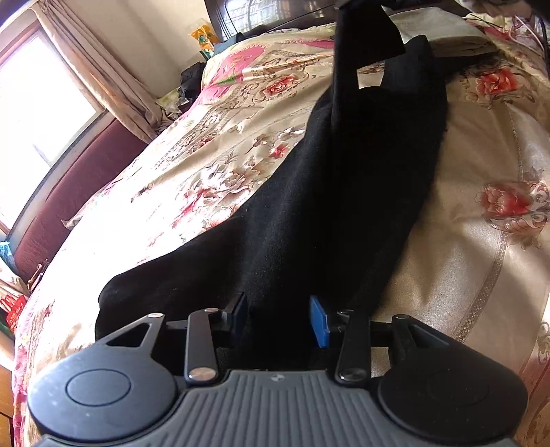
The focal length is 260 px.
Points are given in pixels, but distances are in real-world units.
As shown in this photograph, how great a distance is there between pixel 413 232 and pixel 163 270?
0.677 ft

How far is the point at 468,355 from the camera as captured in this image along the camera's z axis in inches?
2.22

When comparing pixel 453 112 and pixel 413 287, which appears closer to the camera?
pixel 413 287

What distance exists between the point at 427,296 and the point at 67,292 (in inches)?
28.26

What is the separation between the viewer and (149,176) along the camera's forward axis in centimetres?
65.8

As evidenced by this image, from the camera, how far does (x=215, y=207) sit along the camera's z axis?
358 millimetres

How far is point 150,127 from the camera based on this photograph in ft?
5.934

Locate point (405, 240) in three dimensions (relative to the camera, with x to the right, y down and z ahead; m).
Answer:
(0.095, 0.000, 0.172)

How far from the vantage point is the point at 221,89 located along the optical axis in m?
0.823

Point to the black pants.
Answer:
(309, 213)

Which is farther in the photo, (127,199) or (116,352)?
(127,199)

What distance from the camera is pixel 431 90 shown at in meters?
0.255

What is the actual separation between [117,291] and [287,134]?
1.104 feet

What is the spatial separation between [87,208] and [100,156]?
17.95 inches

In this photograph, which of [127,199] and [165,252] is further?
[127,199]

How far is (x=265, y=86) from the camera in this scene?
67.1 cm

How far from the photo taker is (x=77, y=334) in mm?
329

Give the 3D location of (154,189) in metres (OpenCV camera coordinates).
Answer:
(-0.287, -0.117, 0.548)
